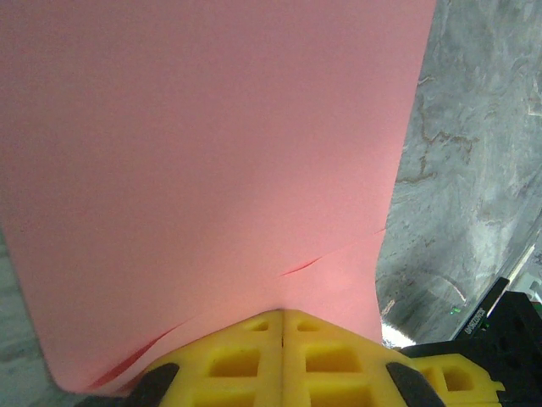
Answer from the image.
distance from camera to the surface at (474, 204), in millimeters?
Its depth is about 201 millimeters.
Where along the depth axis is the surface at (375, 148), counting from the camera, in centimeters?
Close to 10.0 centimeters.
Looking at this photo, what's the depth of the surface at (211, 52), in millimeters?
Its depth is about 54 millimeters.
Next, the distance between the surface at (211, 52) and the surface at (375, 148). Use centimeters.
I'd say 6.2 centimeters.
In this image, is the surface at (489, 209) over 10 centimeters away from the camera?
Yes.
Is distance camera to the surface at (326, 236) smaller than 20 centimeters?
Yes.
